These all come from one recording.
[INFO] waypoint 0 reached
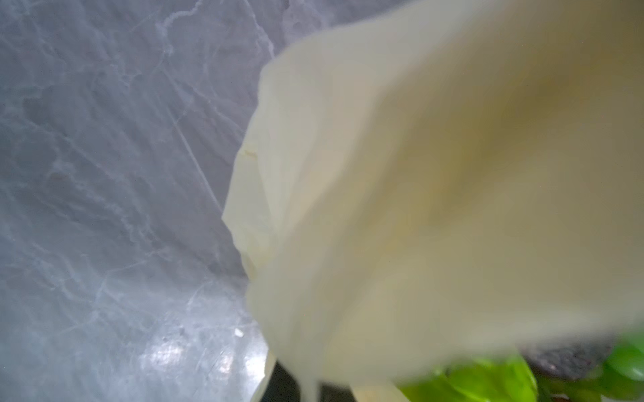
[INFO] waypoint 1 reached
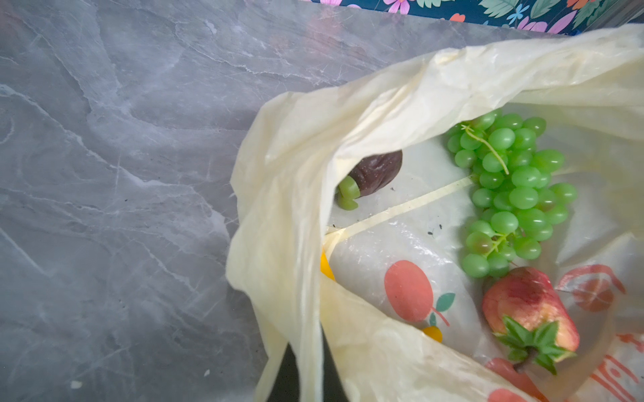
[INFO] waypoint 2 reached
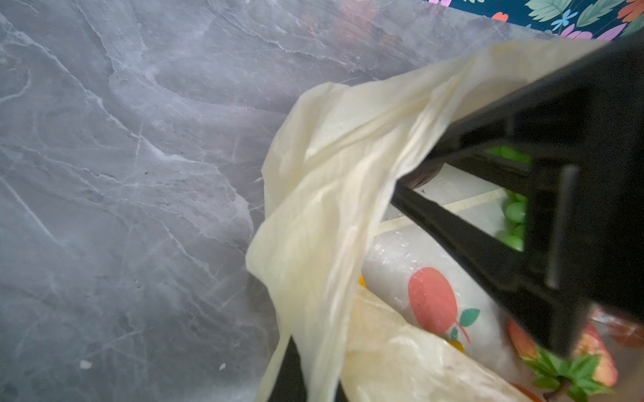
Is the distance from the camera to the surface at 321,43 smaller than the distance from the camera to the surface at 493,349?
no
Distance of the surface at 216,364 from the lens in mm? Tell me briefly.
131 mm, roughly.
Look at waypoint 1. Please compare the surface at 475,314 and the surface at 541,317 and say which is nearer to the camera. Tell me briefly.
Should be the surface at 541,317.
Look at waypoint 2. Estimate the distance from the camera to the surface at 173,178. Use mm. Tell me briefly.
162 mm from the camera.
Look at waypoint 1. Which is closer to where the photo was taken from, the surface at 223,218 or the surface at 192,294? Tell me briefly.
Going with the surface at 192,294.
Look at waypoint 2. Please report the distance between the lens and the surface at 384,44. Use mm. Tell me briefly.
276 mm.
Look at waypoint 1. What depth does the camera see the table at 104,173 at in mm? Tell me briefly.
Approximately 176 mm.
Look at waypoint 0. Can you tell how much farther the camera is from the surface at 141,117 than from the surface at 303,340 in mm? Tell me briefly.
Estimated 34 mm.
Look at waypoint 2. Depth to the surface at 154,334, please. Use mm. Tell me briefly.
The surface at 154,334 sits about 130 mm away.
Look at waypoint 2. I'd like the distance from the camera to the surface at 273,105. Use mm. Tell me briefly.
Looks like 204 mm.
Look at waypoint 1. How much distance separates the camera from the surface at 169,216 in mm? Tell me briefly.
Roughly 172 mm from the viewpoint.
